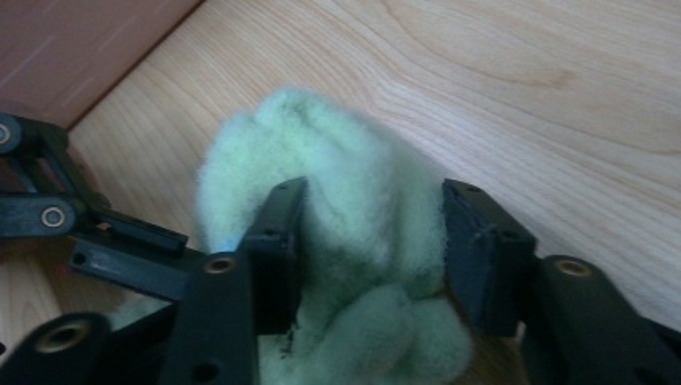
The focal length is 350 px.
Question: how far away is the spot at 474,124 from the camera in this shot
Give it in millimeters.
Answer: 124

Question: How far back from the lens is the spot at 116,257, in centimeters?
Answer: 7.6

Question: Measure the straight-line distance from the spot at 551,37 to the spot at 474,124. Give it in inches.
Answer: 1.8

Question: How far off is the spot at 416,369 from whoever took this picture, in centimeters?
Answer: 7.5

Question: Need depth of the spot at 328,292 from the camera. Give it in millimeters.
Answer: 80

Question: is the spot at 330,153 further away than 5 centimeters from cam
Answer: Yep.

